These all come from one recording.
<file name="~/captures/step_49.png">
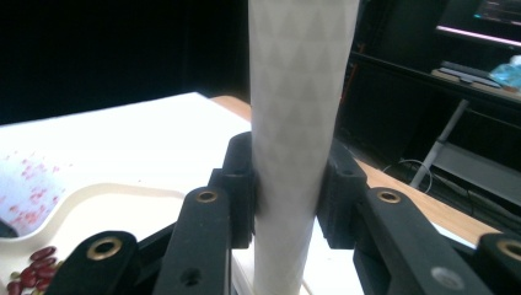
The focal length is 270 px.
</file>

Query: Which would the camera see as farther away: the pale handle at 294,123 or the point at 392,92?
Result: The point at 392,92
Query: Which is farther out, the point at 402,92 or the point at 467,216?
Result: The point at 402,92
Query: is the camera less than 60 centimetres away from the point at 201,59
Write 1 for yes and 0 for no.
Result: 0
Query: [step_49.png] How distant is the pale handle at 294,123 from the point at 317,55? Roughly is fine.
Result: 2 centimetres
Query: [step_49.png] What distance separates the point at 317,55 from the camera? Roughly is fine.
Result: 6 centimetres
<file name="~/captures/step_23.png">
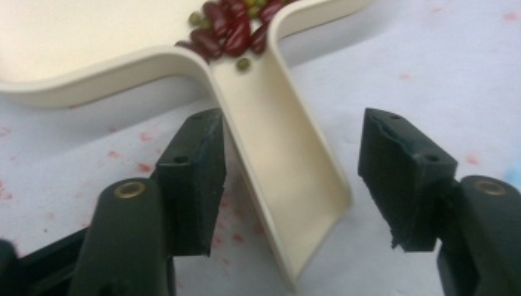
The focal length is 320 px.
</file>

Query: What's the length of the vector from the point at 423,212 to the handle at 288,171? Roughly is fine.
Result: 5 centimetres
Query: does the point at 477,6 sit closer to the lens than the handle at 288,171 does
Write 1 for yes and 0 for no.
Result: 0
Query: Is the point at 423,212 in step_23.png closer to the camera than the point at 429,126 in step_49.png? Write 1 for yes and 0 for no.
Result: 1
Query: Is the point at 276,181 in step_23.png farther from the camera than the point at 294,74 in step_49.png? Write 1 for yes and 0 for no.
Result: 1
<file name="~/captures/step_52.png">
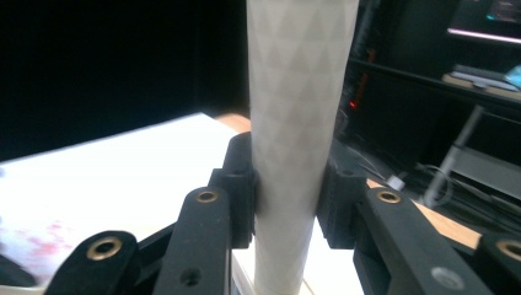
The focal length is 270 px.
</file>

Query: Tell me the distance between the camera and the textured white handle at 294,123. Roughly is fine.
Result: 7 centimetres
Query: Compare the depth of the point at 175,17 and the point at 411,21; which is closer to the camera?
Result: The point at 175,17
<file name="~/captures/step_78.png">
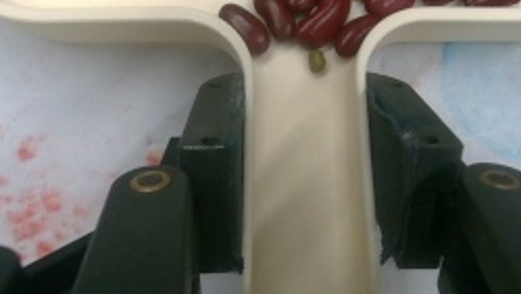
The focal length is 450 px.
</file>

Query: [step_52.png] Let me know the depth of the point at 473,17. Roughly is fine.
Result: 119 centimetres
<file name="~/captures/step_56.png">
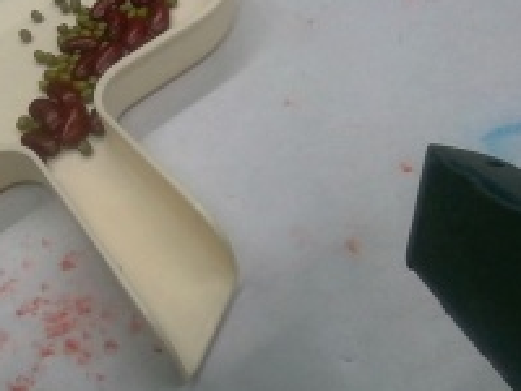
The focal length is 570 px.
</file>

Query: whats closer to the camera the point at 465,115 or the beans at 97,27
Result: The point at 465,115
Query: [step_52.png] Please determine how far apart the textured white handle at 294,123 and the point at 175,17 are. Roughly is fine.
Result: 125 centimetres
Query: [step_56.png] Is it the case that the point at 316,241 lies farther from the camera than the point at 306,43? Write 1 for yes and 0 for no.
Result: 0
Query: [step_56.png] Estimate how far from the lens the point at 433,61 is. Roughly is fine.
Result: 19 centimetres
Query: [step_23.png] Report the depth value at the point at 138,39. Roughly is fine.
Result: 13 centimetres
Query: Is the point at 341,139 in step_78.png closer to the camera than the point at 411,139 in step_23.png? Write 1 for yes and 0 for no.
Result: 0
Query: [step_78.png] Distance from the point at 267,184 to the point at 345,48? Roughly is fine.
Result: 4 centimetres
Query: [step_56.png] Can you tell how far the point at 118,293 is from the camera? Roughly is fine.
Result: 15 centimetres
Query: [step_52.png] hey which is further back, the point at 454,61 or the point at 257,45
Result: The point at 454,61
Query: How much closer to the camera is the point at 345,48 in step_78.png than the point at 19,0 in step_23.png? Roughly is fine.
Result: 3 centimetres
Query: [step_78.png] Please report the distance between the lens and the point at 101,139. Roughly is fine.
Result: 12 centimetres
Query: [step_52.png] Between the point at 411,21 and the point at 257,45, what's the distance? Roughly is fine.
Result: 184 centimetres
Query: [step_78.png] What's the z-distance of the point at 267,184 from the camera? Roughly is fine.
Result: 10 centimetres
